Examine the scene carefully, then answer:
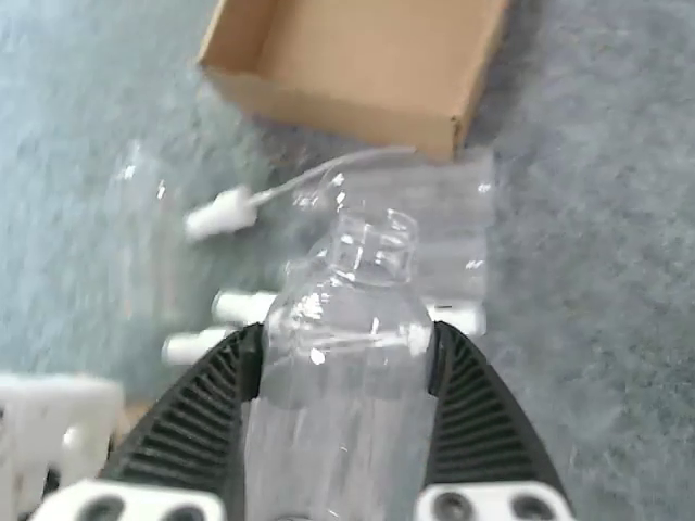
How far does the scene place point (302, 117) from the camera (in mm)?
303

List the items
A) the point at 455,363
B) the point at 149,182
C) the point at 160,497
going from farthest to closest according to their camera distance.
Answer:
1. the point at 149,182
2. the point at 455,363
3. the point at 160,497

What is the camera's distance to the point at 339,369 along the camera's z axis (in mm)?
129

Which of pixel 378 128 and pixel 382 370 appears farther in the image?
pixel 378 128

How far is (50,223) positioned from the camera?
1.147 ft

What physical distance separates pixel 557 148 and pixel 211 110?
22.2 cm

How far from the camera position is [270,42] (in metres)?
0.33

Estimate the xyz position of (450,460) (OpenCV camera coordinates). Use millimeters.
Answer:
(20, 37, 91)

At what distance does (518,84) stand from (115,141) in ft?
0.89

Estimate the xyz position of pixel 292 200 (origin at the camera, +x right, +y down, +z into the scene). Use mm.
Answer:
(-32, -37, 310)

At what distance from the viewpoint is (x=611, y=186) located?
0.27 m

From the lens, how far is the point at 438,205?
287 millimetres

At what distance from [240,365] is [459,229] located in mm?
193

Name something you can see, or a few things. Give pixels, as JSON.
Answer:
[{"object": "clear bottle", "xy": [358, 283]}]

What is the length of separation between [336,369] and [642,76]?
0.25 meters

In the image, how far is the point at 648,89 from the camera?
26.6 centimetres

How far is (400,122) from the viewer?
0.868ft

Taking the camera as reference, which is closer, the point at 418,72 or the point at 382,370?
the point at 382,370
